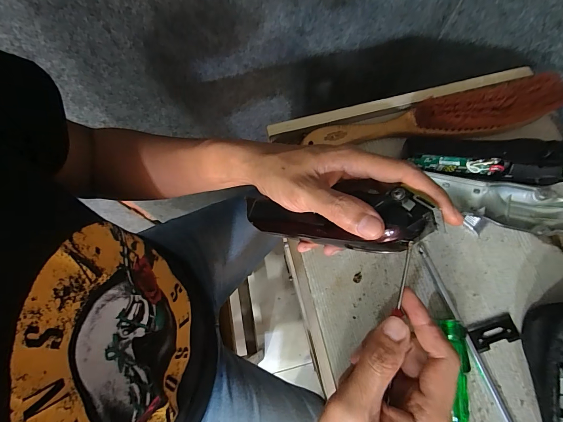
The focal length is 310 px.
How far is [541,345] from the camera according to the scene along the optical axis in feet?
0.806

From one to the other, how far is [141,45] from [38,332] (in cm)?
40.9

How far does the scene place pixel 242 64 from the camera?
53.5cm

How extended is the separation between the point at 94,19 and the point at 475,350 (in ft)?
1.861

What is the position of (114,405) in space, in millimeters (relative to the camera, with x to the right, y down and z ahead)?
(-133, 156, 249)

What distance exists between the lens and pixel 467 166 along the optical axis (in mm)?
290

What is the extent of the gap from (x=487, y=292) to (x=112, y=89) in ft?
1.939

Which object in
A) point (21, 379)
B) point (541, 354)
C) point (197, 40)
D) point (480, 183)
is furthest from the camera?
point (197, 40)

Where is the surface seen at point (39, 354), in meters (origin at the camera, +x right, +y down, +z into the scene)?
(-0.158, 0.093, 0.204)

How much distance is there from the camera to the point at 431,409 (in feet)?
0.607

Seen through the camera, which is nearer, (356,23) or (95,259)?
(95,259)

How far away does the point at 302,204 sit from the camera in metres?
0.236

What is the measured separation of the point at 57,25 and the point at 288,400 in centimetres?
70.6

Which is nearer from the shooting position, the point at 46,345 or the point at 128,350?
the point at 46,345

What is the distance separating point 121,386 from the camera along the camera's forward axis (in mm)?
268

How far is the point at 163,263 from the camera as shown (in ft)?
1.276

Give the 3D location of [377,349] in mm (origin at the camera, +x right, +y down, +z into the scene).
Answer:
(64, 92, 205)

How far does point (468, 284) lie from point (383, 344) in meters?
0.131

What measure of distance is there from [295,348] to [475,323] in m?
0.940

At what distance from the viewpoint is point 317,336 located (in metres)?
0.517

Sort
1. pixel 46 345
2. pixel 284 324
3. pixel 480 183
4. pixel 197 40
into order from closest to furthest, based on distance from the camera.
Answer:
1. pixel 46 345
2. pixel 480 183
3. pixel 197 40
4. pixel 284 324

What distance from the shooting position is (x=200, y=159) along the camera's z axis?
12.27 inches
